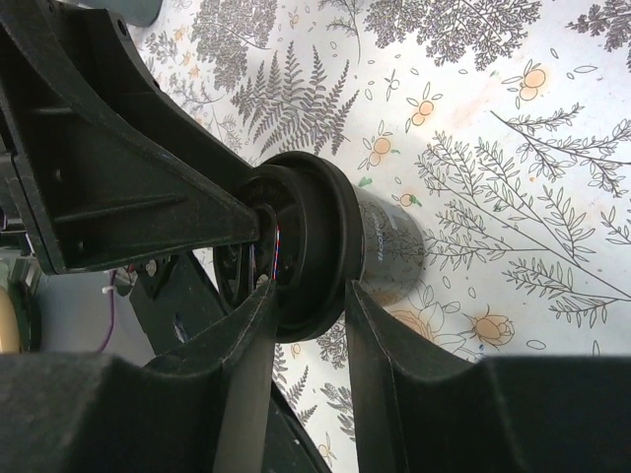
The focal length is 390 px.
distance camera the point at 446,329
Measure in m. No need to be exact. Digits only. 0.22
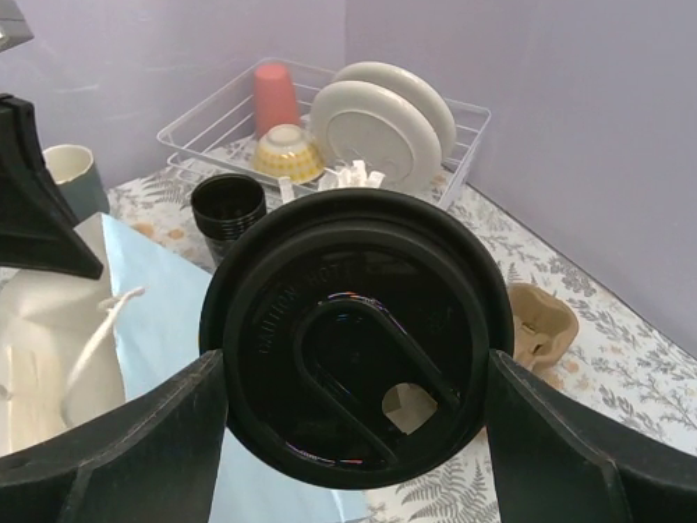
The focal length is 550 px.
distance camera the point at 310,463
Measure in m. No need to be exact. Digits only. 0.15
